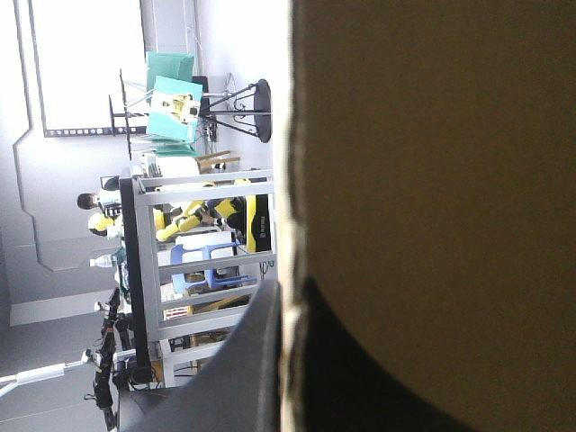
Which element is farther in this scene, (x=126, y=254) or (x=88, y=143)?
(x=88, y=143)

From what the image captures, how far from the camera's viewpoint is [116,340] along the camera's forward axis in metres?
2.030

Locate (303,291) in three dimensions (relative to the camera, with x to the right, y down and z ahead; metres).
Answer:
(0.005, 0.023, 0.105)

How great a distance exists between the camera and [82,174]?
487.2 centimetres

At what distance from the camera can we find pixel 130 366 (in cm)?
173.6

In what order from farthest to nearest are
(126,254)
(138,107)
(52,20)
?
(52,20) → (138,107) → (126,254)

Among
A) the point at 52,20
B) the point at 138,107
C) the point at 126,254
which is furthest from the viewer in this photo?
the point at 52,20

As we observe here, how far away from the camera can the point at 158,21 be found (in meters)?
4.953

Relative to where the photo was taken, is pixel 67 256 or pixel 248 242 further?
pixel 67 256

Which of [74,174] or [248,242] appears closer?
[248,242]

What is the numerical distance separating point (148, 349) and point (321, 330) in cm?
175.8

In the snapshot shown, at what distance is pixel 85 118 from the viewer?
4.805 m

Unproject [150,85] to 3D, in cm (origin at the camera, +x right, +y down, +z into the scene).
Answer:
(-89.1, -72.7, 298.2)

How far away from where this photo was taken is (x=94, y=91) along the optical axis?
480.7cm

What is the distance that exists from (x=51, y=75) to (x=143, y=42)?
1.001 metres

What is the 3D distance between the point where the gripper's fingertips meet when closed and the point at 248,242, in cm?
321.9

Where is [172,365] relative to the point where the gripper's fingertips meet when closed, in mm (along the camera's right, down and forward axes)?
(-445, 650, 1655)

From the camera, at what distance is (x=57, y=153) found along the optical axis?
15.676 ft

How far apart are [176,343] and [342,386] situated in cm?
211.8

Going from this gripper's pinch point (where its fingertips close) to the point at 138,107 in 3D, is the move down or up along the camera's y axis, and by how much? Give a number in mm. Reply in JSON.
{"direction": "up", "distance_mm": 624}

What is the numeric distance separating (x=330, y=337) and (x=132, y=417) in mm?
1662

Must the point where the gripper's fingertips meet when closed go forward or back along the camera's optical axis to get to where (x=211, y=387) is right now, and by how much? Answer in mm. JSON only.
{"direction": "back", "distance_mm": 50}

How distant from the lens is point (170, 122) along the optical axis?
2950mm

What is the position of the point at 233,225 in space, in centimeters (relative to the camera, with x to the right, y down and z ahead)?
(-39.6, 24.6, 345.5)

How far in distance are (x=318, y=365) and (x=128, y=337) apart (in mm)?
2167

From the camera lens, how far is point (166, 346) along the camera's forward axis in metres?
1.811

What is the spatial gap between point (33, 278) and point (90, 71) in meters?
2.323
